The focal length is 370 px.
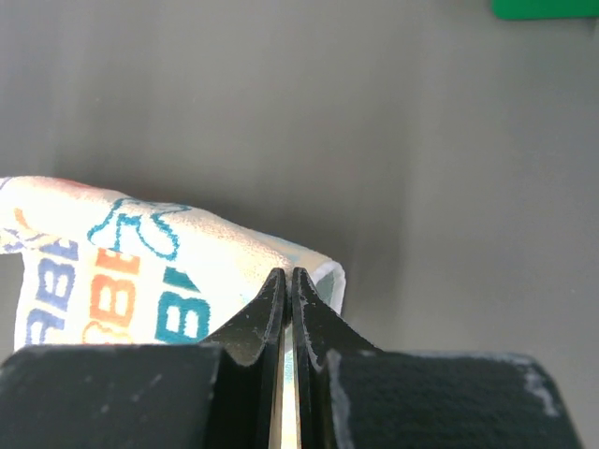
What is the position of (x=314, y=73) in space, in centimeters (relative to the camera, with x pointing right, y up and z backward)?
(0.9, 9.3, -22.1)

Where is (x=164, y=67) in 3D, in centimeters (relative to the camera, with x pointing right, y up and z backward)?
(-9.7, 11.5, -26.2)

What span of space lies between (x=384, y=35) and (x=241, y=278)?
15.9 centimetres

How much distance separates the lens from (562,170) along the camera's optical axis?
0.174 m

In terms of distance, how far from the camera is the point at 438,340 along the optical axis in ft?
0.625

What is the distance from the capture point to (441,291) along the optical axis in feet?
0.627

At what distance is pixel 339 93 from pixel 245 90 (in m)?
0.063

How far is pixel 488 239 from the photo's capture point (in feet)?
0.605

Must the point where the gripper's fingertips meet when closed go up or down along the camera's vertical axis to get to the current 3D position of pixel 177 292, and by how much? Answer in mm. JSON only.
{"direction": "down", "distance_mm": 21}

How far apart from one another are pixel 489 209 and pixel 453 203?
18mm

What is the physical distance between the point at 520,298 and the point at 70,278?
290 millimetres

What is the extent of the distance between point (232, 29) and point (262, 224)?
13.3cm

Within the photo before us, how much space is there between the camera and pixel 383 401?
0.031 metres

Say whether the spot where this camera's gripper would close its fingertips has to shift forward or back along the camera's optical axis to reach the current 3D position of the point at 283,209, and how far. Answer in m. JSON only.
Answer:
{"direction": "forward", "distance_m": 0.076}

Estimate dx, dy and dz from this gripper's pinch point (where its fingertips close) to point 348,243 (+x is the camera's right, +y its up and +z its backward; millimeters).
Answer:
(32, 11, -60)

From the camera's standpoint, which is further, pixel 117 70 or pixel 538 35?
pixel 117 70

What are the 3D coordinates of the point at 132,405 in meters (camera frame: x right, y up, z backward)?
(-0.014, -0.015, -0.031)

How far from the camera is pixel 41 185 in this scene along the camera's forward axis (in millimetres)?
203

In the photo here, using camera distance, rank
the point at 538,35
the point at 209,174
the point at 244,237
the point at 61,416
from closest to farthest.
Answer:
the point at 61,416
the point at 244,237
the point at 538,35
the point at 209,174

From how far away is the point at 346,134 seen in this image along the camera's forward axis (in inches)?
8.37

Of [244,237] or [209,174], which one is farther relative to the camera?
[209,174]

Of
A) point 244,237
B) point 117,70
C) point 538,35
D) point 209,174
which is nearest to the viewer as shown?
point 244,237

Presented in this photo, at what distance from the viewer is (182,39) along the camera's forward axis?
0.257 meters

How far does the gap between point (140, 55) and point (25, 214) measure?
0.142 metres

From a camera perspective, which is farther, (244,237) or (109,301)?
(109,301)

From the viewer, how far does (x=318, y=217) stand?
217 millimetres

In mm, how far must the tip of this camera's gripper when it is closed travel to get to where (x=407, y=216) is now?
84
